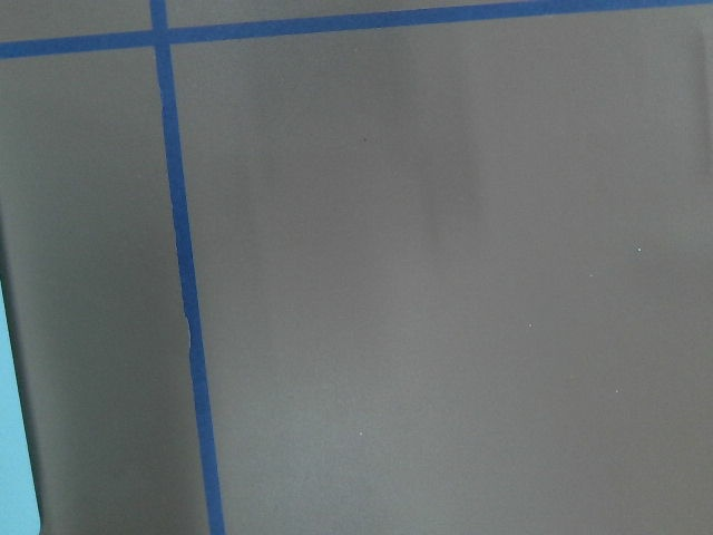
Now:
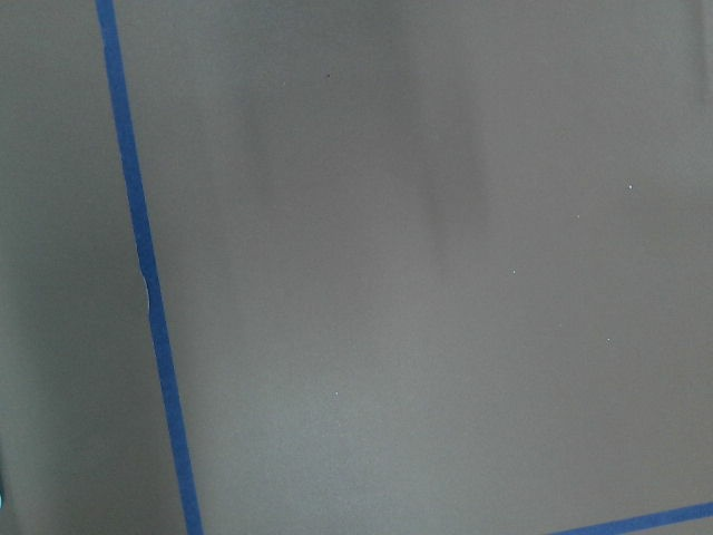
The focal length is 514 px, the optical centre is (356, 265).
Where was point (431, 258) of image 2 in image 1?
[454, 309]
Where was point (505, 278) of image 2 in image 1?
[522, 330]
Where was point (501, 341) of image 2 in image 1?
[518, 390]
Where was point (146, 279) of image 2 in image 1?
[189, 320]
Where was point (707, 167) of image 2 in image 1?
out of view
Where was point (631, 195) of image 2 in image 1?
[641, 257]
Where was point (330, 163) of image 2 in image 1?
[363, 218]
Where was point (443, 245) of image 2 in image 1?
[466, 298]
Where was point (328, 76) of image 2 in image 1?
[365, 139]
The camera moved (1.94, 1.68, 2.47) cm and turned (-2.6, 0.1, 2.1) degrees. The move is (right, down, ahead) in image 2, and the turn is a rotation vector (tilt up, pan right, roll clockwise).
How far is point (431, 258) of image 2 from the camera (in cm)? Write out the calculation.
Same point in image 1: (454, 309)
Lens distortion: small
Without the rotation = (454, 309) rotated by (2.6, -0.1, -2.1) degrees = (454, 282)
Shift in y = 282 − 258 = 24 px
Pixels from centre = 282 − 265 = 17 px
Depth = (focal length × move down − pixels from centre × move ahead) ÷ shift = (514 × 1.68 − 17 × 2.47) ÷ 24 = (863.52 − 41.99) ÷ 24 = 821.53 ÷ 24 = 34.2 cm
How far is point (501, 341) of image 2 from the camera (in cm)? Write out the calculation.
Same point in image 1: (518, 390)
Lens distortion: small
Without the rotation = (518, 390) rotated by (2.6, -0.1, -2.1) degrees = (519, 360)
Shift in y = 360 − 341 = 19 px
Pixels from centre = 360 − 265 = 95 px
Depth = (focal length × move down − pixels from centre × move ahead) ÷ shift = (514 × 1.68 − 95 × 2.47) ÷ 19 = (863.52 − 234.65) ÷ 19 = 628.87 ÷ 19 = 33.1 cm
